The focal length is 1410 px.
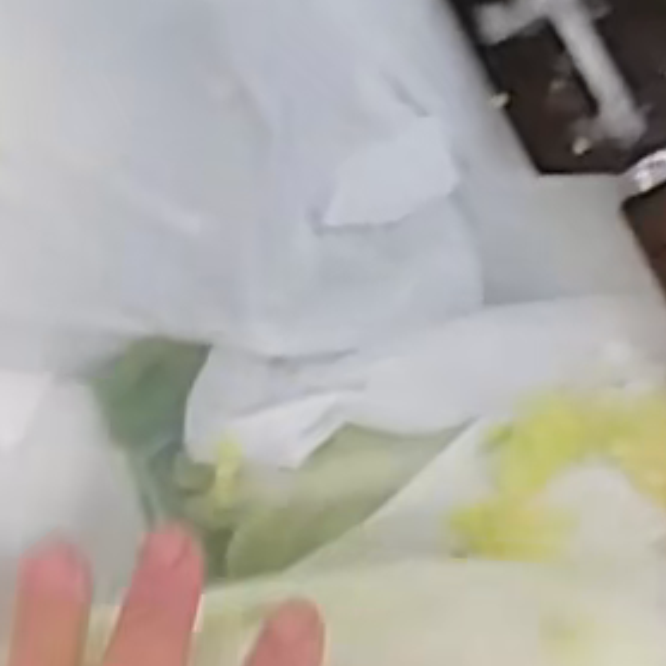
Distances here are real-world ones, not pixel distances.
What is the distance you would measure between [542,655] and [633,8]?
18.5cm

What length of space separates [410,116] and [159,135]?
2.94 inches

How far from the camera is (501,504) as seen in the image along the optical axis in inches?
17.00

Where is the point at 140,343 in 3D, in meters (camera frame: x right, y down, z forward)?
(-0.059, 0.003, 0.436)

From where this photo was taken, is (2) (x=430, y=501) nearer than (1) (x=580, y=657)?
No

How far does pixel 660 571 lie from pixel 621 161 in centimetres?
12.8

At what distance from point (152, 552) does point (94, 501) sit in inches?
5.22

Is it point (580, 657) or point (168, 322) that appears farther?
point (168, 322)

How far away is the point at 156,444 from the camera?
17.51 inches

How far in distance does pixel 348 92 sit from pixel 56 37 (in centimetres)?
8.6

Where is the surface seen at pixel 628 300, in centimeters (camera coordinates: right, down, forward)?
(8.9, -1.0, 42.3)

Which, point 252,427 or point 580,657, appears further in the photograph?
point 252,427

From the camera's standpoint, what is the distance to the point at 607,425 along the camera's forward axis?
42.8 cm

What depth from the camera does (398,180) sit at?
420mm

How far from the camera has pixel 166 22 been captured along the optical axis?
1.361 ft

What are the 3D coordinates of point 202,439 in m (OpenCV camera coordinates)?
(-0.041, 0.033, 0.440)

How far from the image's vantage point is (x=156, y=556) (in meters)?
0.321

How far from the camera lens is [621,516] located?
0.432 metres

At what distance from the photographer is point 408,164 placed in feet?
1.371

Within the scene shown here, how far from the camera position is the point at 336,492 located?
448 mm

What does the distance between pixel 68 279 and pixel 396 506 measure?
12.2 centimetres
